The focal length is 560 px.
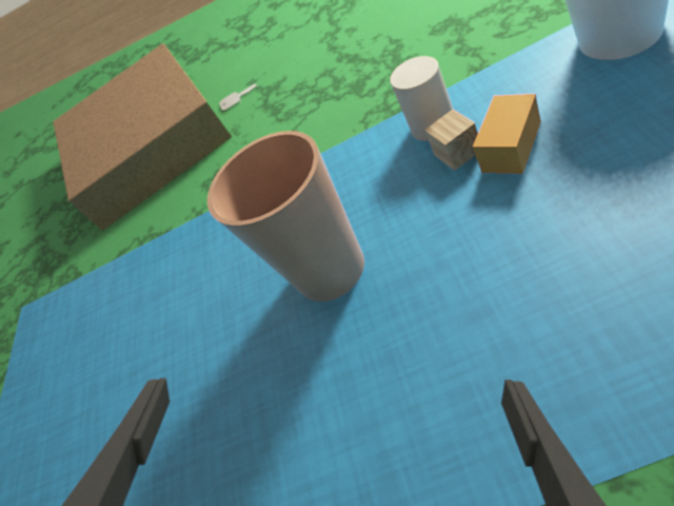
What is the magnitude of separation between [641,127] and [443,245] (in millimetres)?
149

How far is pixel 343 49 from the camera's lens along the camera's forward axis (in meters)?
0.59

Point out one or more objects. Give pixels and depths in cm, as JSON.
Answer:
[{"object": "box", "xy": [134, 137], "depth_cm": 55.5}, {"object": "block", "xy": [508, 134], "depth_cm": 37.7}, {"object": "cylinder", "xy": [420, 94], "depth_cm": 41.1}, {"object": "key", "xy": [235, 99], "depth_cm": 61.0}, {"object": "cup", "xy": [298, 227], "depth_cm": 32.4}, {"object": "cube", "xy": [453, 138], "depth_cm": 39.6}]

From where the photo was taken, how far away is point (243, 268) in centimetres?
44.5

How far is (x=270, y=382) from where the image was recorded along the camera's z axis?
0.37 metres

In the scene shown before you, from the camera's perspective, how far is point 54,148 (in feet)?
2.43

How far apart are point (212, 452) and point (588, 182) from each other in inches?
11.53

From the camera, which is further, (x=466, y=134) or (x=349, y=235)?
(x=466, y=134)

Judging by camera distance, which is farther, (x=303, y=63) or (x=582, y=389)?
(x=303, y=63)

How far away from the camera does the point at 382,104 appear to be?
0.50 metres

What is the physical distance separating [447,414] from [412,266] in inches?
4.20

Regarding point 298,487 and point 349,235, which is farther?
point 349,235

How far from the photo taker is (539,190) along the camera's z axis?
0.37 meters

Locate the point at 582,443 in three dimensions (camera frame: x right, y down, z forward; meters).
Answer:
(0.118, 0.091, 0.270)

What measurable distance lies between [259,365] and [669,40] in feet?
1.21

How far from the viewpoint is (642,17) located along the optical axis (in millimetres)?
384

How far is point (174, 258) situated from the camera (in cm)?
49.0

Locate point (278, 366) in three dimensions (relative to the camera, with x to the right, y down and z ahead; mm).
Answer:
(-39, 75, 373)
